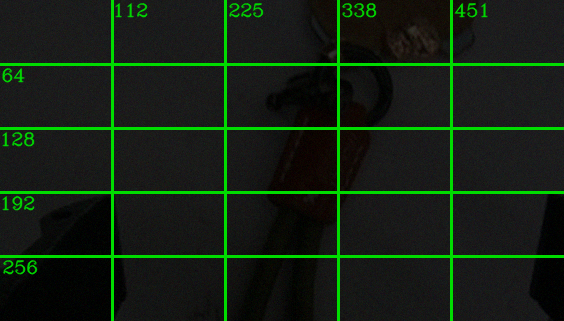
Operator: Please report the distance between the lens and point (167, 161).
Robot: Point (167, 161) sits about 14.7cm away.
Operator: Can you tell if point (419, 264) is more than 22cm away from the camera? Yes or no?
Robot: No
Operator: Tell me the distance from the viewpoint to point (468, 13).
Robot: About 15.9cm.
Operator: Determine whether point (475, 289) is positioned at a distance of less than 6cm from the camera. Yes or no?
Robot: No
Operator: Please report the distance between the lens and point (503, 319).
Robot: Roughly 13.7cm.
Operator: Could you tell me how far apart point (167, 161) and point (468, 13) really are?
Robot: About 11.1cm apart.
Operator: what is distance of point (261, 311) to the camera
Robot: Approximately 13.1cm.
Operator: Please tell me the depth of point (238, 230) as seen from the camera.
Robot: Somewhere near 14.2cm.
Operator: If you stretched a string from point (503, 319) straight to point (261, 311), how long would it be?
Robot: approx 7.3cm
